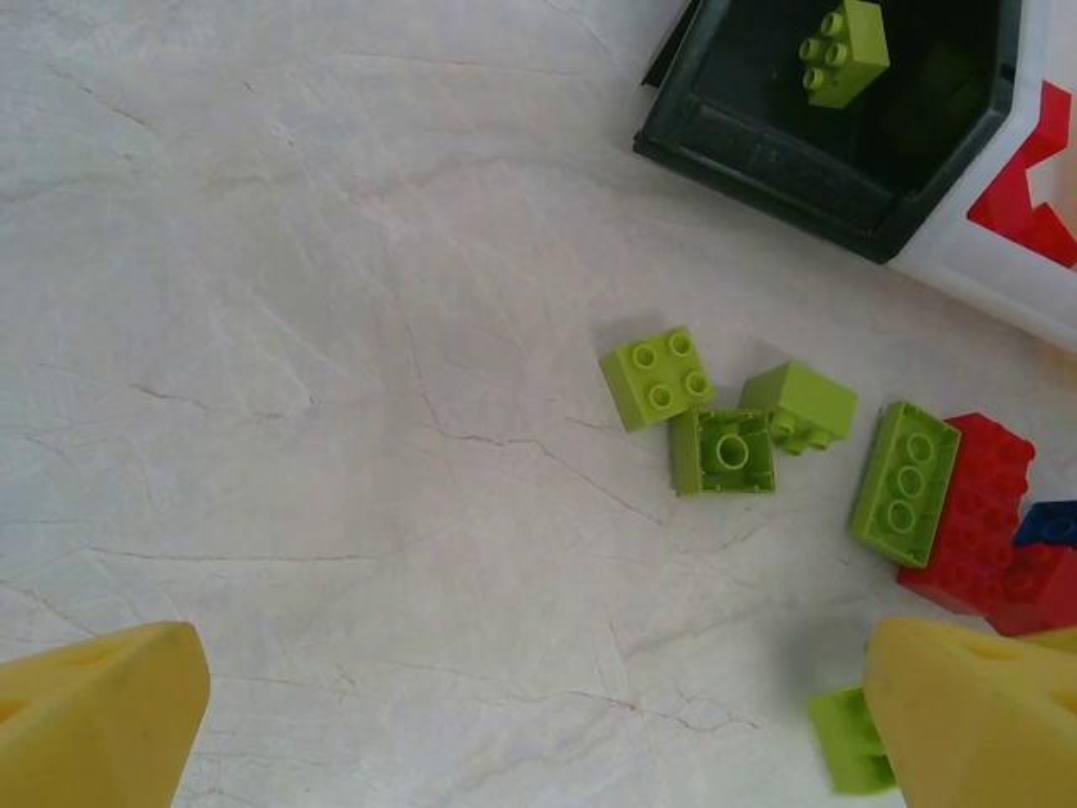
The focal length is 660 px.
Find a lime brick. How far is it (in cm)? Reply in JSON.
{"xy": [657, 377], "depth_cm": 24.8}
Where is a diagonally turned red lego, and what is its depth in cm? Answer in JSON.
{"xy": [963, 579], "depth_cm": 26.1}
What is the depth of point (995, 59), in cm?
24.4
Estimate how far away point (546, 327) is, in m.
0.262
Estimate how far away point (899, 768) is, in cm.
8.6
